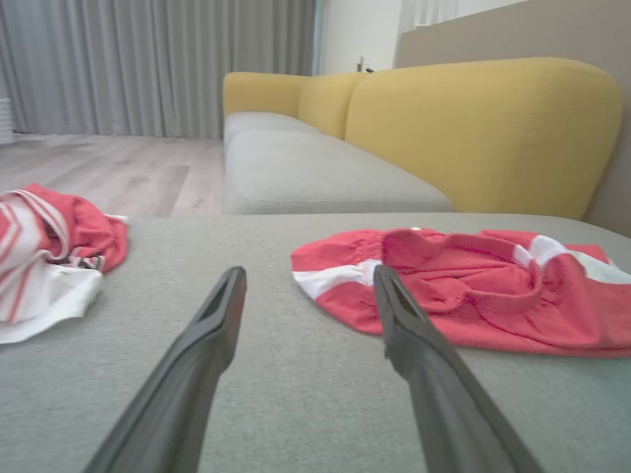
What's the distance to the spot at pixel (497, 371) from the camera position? 23.2 centimeters
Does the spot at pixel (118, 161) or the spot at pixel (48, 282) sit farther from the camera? the spot at pixel (118, 161)
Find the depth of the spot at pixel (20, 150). 237.2 centimeters
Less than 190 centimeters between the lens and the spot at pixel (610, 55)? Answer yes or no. yes
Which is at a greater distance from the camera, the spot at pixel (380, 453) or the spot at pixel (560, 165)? the spot at pixel (560, 165)
